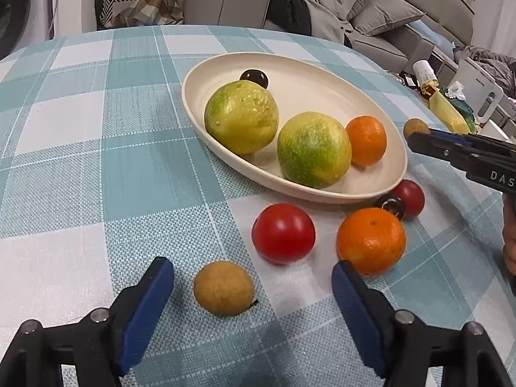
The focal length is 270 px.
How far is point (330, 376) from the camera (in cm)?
10.5
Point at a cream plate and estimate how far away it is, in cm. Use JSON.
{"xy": [303, 76], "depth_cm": 27.4}
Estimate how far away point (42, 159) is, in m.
0.145
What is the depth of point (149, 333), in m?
0.079
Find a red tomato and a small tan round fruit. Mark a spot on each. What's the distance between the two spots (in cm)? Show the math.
Red tomato: pixel (283, 233), depth ≈ 12.2 cm
Small tan round fruit: pixel (223, 287), depth ≈ 10.3 cm
Gap across the image ≈ 3.3 cm
Depth gap = 12.2 - 10.3 = 1.9 cm
Total distance = sqrt(gap across the image^2 + depth gap^2) = sqrt(3.3^2 + 1.9^2) = 3.8 cm
